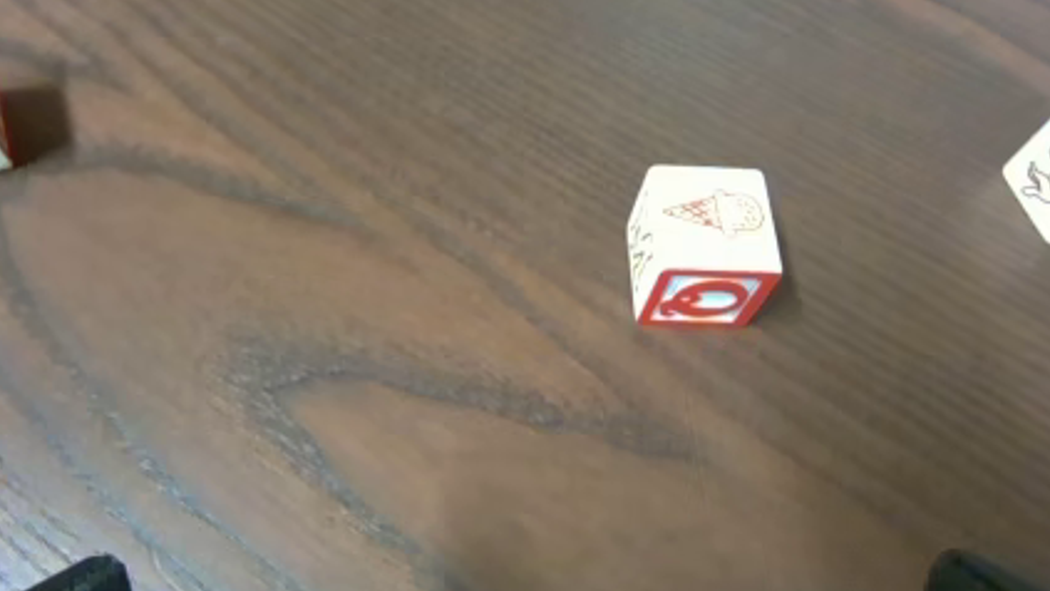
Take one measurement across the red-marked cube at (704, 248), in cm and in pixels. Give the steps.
True size ~ 4.0 cm
Edges: (704, 167), (704, 326)
Apparent size = 326 - 167 = 159 px
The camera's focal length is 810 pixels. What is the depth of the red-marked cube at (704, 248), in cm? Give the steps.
Depth = focal length * true size / apparent size = 810 * 4.0 / 159 = 20.4 cm
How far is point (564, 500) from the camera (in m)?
0.189
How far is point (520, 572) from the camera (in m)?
0.180
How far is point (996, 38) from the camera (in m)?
0.277
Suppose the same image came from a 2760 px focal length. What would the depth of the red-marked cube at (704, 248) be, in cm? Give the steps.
Depth = focal length * true size / apparent size = 2760 * 4.0 / 159 = 69.4 cm
